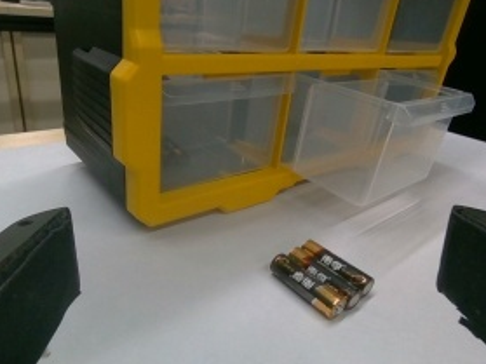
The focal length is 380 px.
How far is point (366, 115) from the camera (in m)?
0.258
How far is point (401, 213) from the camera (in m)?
0.333
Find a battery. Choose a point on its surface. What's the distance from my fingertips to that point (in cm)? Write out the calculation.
Where the fingertips would meet: at (251, 222), depth ≈ 11.4 cm
Battery: at (316, 291), depth ≈ 21.9 cm
Forward = object depth - fingertip depth = 21.9 - 11.4 = 10.5 cm
Right of the fingertips ≈ 4.6 cm
Down from the fingertips ≈ 4.7 cm
Total distance = sqrt(forward^2 + right^2 + down^2) = sqrt(10.5^2 + 4.6^2 + 4.7^2) = 12.4 cm
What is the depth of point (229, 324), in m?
0.202
